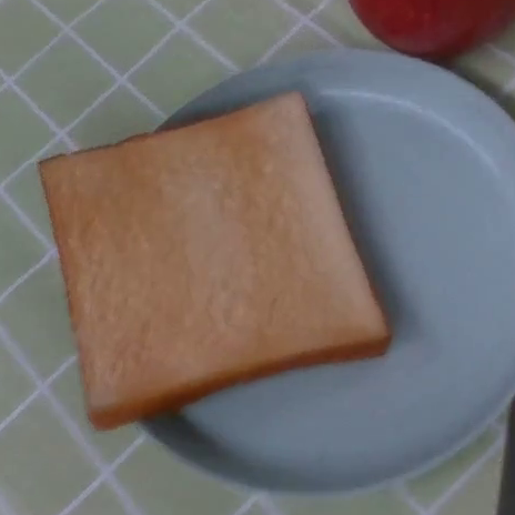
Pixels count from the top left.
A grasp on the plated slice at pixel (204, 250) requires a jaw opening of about 4.6 inches.
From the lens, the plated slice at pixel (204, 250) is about 16.2 inches away.
